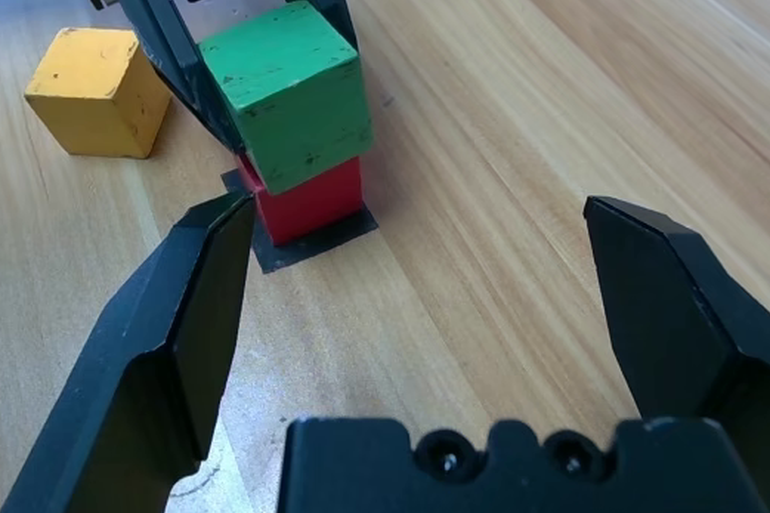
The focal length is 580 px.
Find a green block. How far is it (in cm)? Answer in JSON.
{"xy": [283, 92], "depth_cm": 16.8}
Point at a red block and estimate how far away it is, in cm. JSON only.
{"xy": [309, 198], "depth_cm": 21.9}
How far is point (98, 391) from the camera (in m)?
0.072
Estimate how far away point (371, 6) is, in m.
0.317
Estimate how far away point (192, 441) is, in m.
0.091
